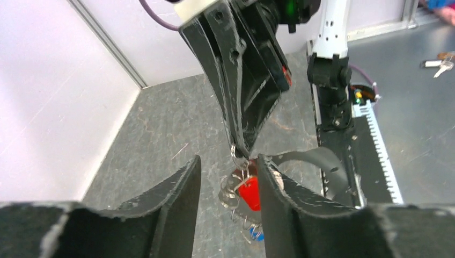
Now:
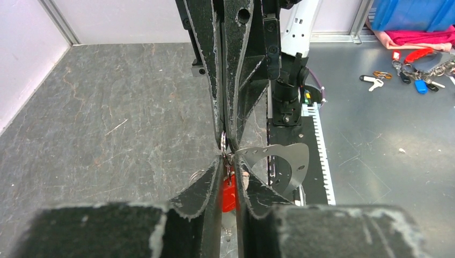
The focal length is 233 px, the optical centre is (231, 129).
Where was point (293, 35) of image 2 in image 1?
[327, 38]
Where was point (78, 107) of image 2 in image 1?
[149, 138]
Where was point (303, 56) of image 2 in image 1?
[341, 56]
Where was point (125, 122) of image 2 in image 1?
[186, 146]
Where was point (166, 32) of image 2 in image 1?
hidden
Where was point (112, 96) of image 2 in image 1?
[174, 125]
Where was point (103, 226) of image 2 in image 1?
on the gripper
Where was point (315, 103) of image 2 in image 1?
[368, 101]
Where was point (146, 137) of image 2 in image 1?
[204, 157]
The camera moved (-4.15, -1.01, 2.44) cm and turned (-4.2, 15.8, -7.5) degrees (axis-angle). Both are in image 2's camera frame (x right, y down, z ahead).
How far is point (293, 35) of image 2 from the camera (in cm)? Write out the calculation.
In image 1: (327, 38)
Lens distortion: small
Corrected for the turn = (327, 38) rotated by (4.2, -15.8, 7.5) degrees = (271, 34)
Parallax in x = 271 − 293 = -22 px
Pixels from centre = 271 − 231 = 40 px
Depth = (focal length × move right − pixels from centre × move ahead) / parallax = (233 × (-4.15) − 40 × 2.44) / (-22) = (-966.95 − 97.6) / (-22) = -1064.55 / (-22) = 48.4 cm
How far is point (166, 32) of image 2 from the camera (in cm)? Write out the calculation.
In image 1: hidden, so can't triangulate
Depth by eye ≈ 82.4 cm
